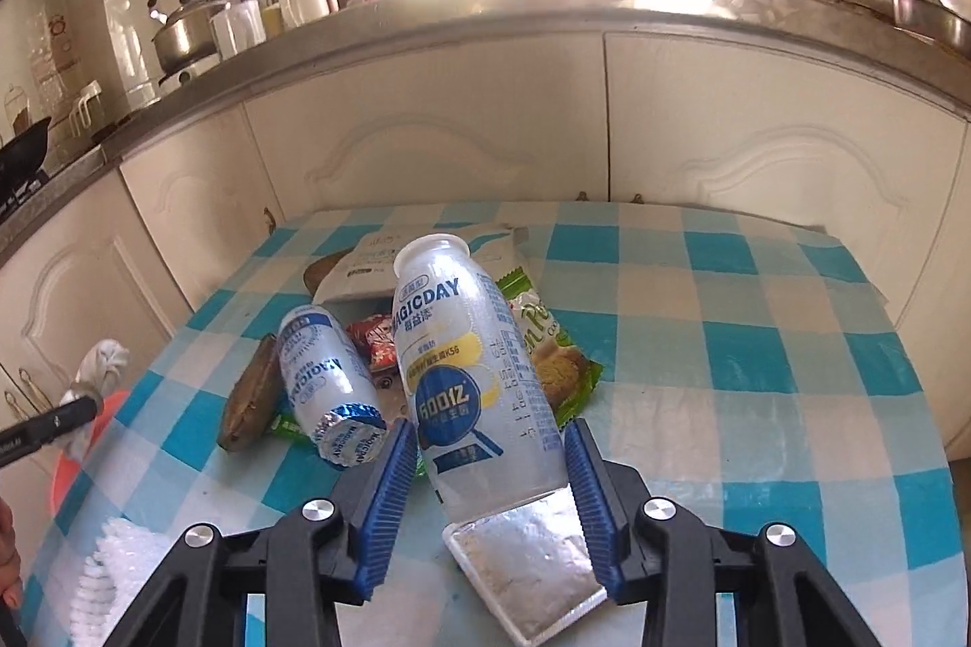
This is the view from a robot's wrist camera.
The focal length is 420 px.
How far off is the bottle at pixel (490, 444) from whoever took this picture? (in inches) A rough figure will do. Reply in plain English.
The picture puts the bottle at pixel (490, 444) at a depth of 4 inches.

